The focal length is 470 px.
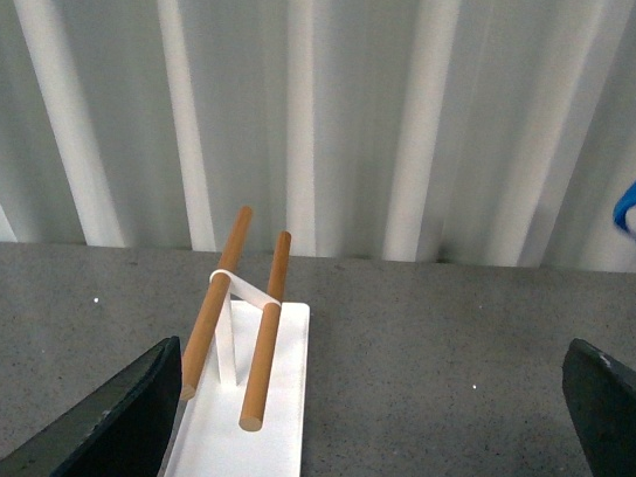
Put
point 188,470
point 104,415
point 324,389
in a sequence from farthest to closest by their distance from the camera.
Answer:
point 324,389 → point 188,470 → point 104,415

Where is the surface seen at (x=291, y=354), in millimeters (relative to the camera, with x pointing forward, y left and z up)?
(499, 28, -126)

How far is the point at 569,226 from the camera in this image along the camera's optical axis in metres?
0.688

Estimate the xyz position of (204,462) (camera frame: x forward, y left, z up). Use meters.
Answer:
(0.385, 0.096, -0.189)

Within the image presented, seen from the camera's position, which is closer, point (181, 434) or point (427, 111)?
point (181, 434)

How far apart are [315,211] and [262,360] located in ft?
1.066

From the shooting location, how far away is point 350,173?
0.633 m

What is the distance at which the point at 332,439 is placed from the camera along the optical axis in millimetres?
409

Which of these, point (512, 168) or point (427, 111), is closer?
point (427, 111)

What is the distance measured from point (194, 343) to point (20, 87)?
48.7 centimetres

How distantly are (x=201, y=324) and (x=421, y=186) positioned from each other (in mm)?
383

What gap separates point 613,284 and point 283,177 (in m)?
0.495

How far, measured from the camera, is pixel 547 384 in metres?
0.477

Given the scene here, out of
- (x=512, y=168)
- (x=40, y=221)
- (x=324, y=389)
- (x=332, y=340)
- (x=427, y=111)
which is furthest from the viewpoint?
(x=40, y=221)

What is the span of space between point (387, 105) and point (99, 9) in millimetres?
353

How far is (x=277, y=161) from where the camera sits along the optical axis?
2.119 feet

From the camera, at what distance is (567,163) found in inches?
23.71

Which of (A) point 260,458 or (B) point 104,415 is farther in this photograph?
(A) point 260,458

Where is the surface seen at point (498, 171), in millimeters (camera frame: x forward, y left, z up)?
(640, -248, 92)

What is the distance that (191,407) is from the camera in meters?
0.433

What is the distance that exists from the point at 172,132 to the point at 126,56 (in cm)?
10.2

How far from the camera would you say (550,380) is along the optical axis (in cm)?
48.0

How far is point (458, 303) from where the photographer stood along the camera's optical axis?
596 mm
